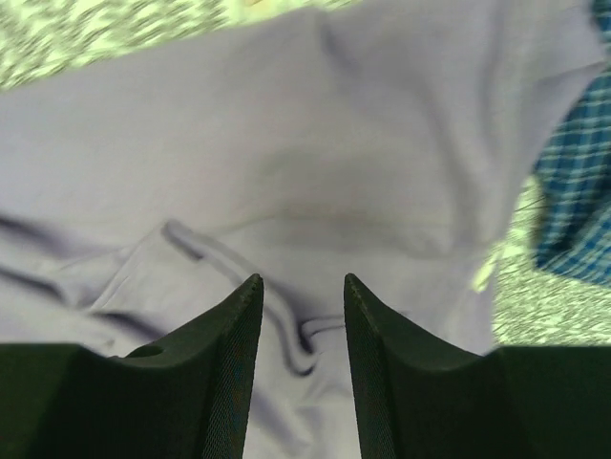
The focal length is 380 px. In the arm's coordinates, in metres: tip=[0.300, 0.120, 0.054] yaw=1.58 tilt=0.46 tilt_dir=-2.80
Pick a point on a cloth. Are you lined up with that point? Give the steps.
Cloth: at (306, 147)
Where the gripper would land: (316, 238)
Error right in the image: about -0.005 m
Error up in the image: about 0.044 m
Image right, in the arm's axes = (cos(yaw), sin(yaw)) = (cos(1.58), sin(1.58)) = (-0.009, 1.000)
Image up, in the arm's axes = (-sin(yaw), cos(yaw)) = (-1.000, -0.009)
Move = error right * image right + error up * image up = -0.005 * (-0.009, 1.000) + 0.044 * (-1.000, -0.009) = (-0.044, -0.005) m
Goal = tip + move = (0.300, 0.120) + (-0.044, -0.005) = (0.256, 0.115) m
Length of the move = sqrt((-0.044)^2 + (-0.005)^2) = 0.044 m
Lined up (within 0.02 m)? 0.044 >= 0.02, so no
